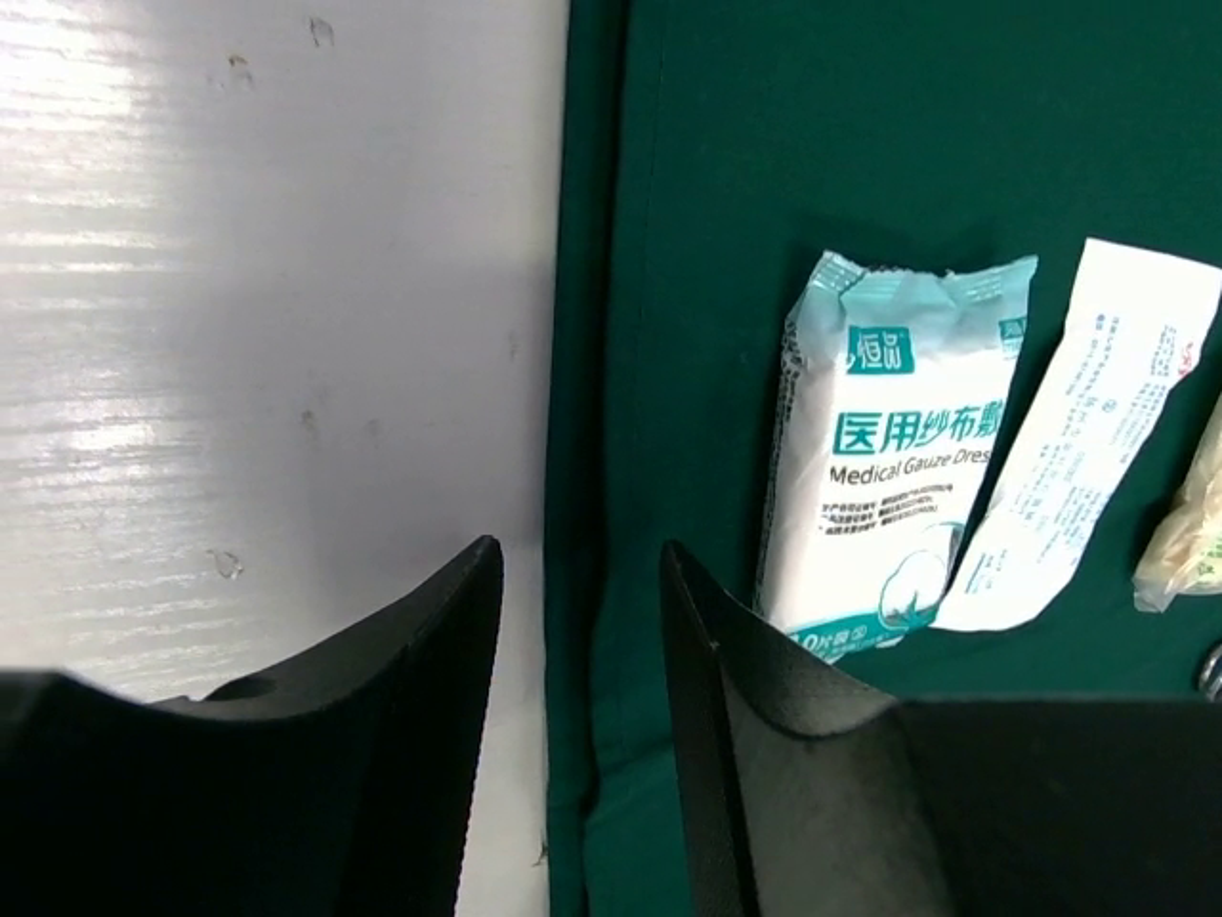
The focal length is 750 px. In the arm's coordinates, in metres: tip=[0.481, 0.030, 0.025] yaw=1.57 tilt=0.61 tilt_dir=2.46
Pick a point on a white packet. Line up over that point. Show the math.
White packet: at (1142, 306)
Spot straight below the gripper: (564, 532)
Gap right in the picture ≈ 0.154 m
Gap up in the picture ≈ 0.037 m
Picture right, in the arm's axes = (cos(yaw), sin(yaw)) = (cos(1.57), sin(1.57)) = (0.001, 1.000)
Picture up, in the arm's axes = (-sin(yaw), cos(yaw)) = (-1.000, 0.001)
Move = gap right × picture right + gap up × picture up = 0.154 × (0.001, 1.000) + 0.037 × (-1.000, 0.001) = (-0.037, 0.154) m
New position = tip + move = (0.481, 0.030) + (-0.037, 0.154) = (0.444, 0.184) m
Length of the move = √((-0.037)² + 0.154²) = 0.158 m
Lined up before moving (within 0.02 m)? 0.158 ≥ 0.02, so no
